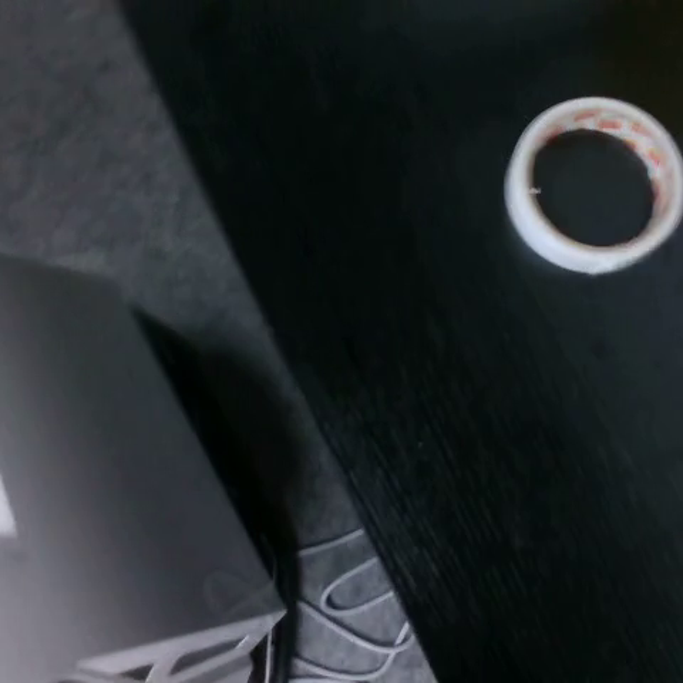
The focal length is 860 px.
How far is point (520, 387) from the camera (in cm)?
45.2
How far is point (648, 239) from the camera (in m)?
0.464
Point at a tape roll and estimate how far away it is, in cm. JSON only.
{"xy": [612, 117], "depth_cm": 48.0}
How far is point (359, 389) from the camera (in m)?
0.442
